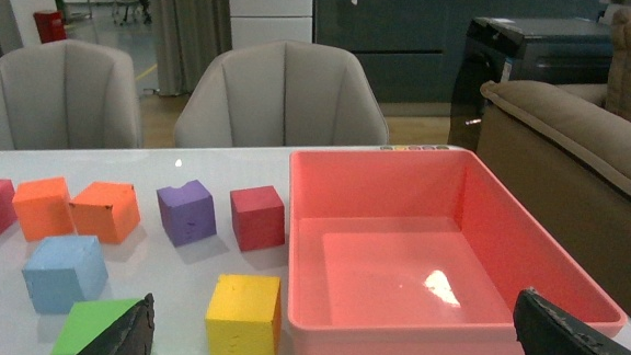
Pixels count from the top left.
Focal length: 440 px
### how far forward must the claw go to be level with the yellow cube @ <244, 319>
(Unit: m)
Approximately 0.201 meters.

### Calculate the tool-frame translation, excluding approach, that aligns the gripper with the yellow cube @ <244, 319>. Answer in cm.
Move the gripper 4.0 centimeters to the left and 20.1 centimeters down.

